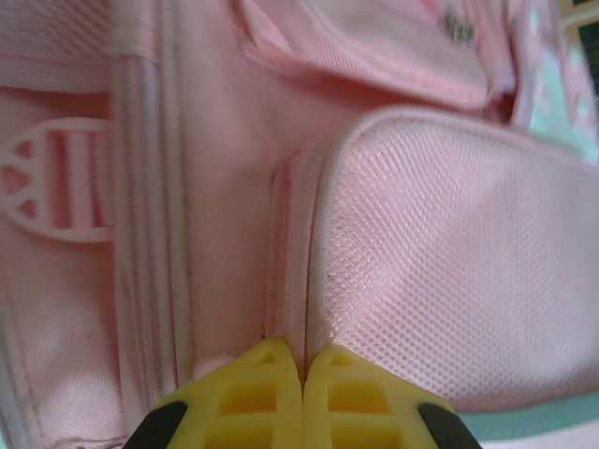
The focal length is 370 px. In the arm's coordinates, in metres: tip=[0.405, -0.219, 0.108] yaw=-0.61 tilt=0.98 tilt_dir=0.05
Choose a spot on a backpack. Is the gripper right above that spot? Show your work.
Backpack: pixel (360, 175)
Going straight down, the gripper lands at: (241, 346)
Gap right in the image ≈ 0.005 m
Gap up in the image ≈ 0.046 m
Image right, in the arm's axes = (cos(yaw), sin(yaw)) = (cos(-0.61), sin(-0.61)) = (0.820, -0.573)
Image up, in the arm's axes = (-sin(yaw), cos(yaw)) = (0.573, 0.820)
Move = gap right × image right + gap up × image up = 0.005 × (0.820, -0.573) + 0.046 × (0.573, 0.820) = (0.030, 0.035) m
Target = tip + move = (0.405, -0.219) + (0.030, 0.035) = (0.435, -0.184) m
Distance to move = √(0.030² + 0.035²) = 0.046 m
Lined up (within 0.02 m)? 0.046 ≥ 0.02, so no
